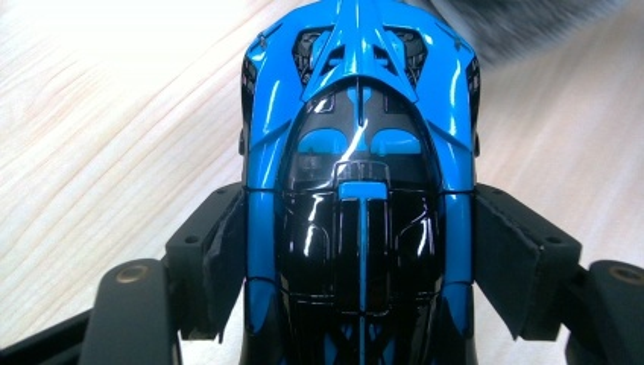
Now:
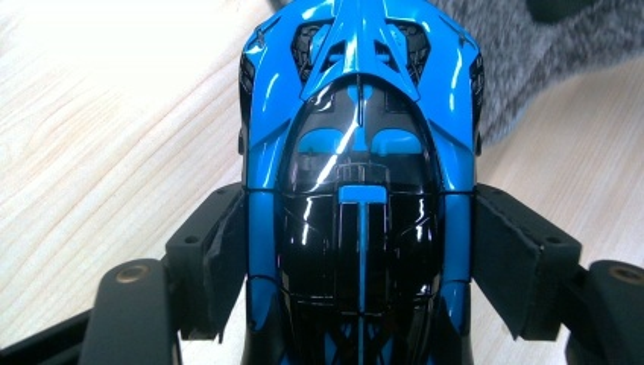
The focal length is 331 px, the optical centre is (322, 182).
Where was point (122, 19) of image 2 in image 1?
out of view
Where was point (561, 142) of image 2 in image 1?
[588, 115]
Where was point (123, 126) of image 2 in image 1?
[130, 91]
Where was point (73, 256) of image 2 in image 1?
[78, 222]
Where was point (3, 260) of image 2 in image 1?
[5, 225]
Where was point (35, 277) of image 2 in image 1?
[39, 243]
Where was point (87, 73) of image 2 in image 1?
[92, 35]
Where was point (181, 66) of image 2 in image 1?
[191, 29]
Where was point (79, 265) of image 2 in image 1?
[84, 231]
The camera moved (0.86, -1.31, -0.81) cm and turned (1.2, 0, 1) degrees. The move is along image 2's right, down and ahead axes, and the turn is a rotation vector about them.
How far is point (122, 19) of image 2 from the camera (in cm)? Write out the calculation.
Match in image 1: out of view, so can't triangulate
Depth: about 22.2 cm
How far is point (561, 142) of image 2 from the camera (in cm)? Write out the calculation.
Match in image 1: (588, 115)
Lens distortion: small
Without the rotation = (588, 115) rotated by (-1.2, 0, -1) degrees = (586, 118)
Disparity in x = 586 - 561 = 25 px
Pixels from centre = 586 - 322 = 264 px
Depth = (focal length * move right - pixels from centre * move ahead) / disparity = (331 * 0.86 - 264 * (-0.81)) / 25 = (284.66 - (-213.84)) / 25 = 498.5 / 25 = 19.9 cm
